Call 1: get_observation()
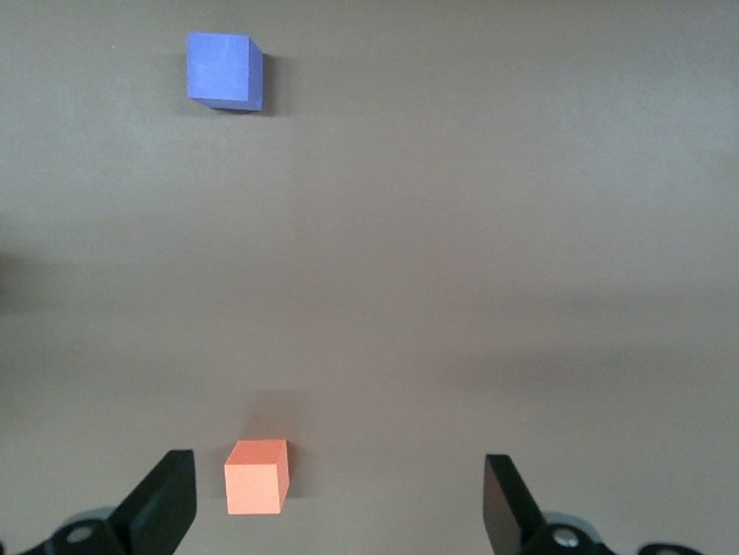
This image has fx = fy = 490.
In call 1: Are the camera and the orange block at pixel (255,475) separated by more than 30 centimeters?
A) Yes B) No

A

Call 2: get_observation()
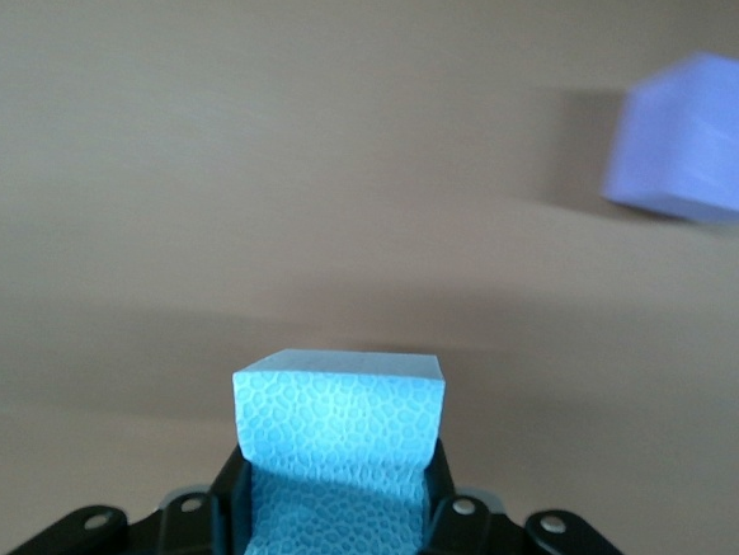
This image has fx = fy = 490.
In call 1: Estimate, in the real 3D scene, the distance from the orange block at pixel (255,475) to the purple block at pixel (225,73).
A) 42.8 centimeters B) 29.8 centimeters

A

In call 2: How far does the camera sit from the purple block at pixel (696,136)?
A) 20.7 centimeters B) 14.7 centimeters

A

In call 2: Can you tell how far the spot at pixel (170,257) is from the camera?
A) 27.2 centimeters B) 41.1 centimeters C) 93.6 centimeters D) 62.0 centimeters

A

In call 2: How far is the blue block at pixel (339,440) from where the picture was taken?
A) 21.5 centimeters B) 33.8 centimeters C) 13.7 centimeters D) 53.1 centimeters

C

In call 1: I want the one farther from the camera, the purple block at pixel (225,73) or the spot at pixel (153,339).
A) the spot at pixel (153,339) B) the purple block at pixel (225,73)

A

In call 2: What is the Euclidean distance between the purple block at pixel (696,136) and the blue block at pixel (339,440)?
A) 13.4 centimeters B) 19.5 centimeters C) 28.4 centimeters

B

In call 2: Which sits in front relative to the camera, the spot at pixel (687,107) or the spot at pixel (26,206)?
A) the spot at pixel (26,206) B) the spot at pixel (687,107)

B

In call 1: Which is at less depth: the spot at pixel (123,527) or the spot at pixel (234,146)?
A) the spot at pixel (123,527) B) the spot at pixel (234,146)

A

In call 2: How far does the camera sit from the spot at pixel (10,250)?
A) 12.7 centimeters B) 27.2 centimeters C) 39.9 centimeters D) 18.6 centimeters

B

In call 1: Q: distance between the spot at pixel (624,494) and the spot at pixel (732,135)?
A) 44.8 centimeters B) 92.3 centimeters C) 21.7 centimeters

A

